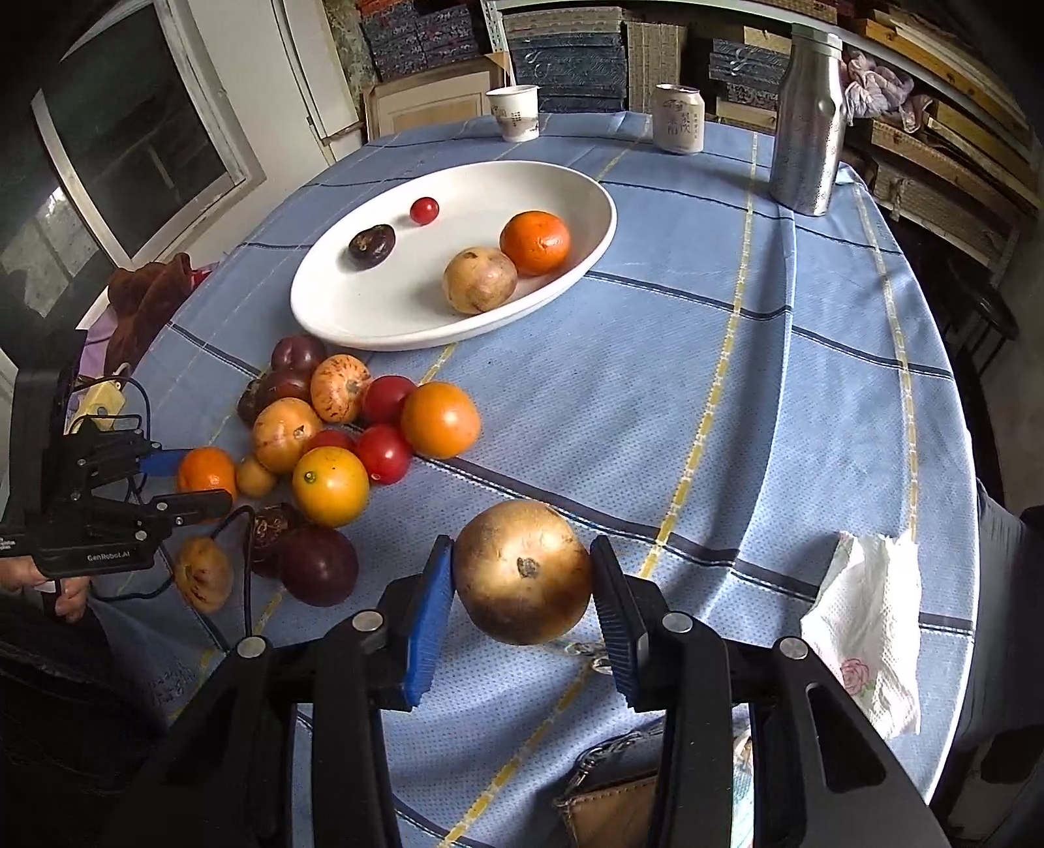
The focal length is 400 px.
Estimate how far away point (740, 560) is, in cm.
15.5
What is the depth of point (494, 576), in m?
0.107
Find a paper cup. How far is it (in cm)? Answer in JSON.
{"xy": [513, 104], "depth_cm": 40.0}
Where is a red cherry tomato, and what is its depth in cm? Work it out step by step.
Location: (382, 449)
Edge pixels: (369, 427), (399, 479)
Size in the image = √((399 − 369)² + (479 − 427)²) = 60 px
Physical size ≈ 3.0 cm
Depth = focal length × physical size ÷ size in the image = 400 × 3.0 ÷ 60 = 20.0 cm
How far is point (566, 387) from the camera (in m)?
0.217
